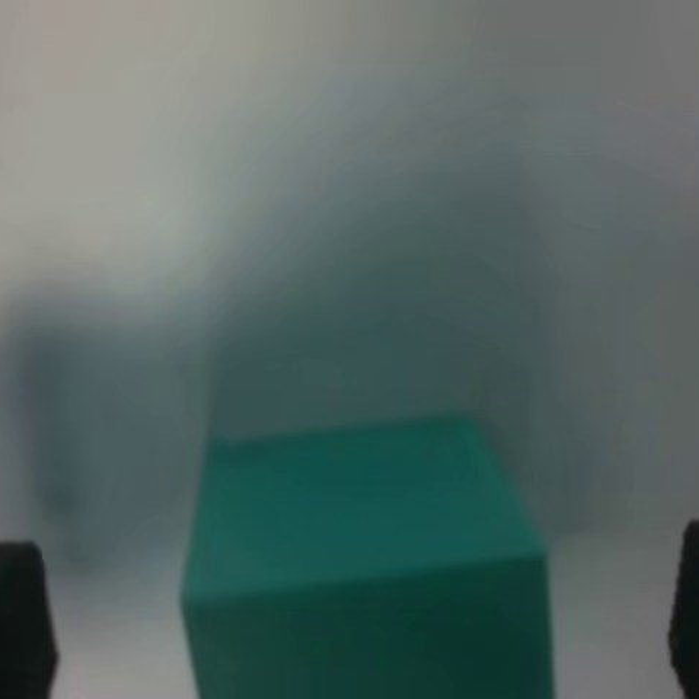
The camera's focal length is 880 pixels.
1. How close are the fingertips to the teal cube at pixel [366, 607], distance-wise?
0.020m.
